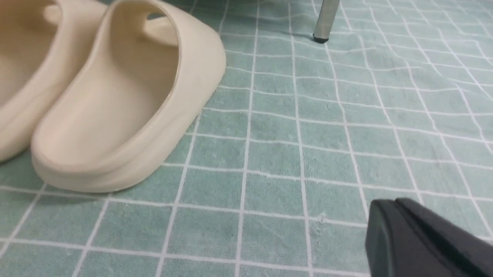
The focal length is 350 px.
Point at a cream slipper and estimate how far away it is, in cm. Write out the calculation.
Pixel: (112, 128)
Edge pixels: (78, 74), (182, 136)
Span in pixels = √((182 - 78)² + (136 - 74)²) = 121 px
Real span ≈ 10.0 cm
Depth = focal length · real span / span in pixels = 350 · 10.0 / 121 = 28.9 cm
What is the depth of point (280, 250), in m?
0.237
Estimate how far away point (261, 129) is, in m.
0.329
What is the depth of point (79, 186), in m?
0.246
